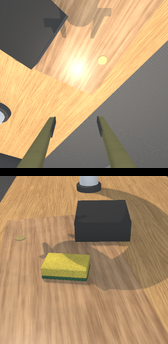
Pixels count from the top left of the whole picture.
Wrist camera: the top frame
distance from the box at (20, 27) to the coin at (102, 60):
205 millimeters.
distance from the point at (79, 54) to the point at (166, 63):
1113 millimeters.
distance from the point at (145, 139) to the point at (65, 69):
1961 millimeters.
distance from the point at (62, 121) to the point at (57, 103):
95 millimeters.
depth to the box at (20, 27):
195 millimeters.
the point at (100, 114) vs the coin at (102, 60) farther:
The point at (100, 114).
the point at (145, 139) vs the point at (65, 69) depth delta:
1386 millimeters.
